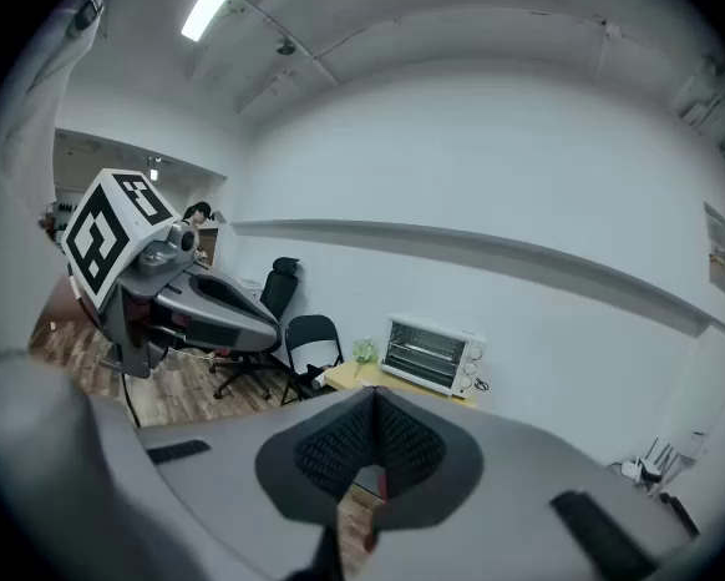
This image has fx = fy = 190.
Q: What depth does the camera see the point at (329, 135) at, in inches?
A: 57.6 inches
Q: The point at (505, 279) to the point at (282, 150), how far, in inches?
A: 100.9 inches
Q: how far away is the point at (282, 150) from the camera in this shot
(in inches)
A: 73.4 inches
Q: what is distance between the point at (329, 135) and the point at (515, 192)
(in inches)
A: 63.2 inches
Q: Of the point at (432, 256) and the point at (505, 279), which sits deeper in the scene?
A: the point at (432, 256)
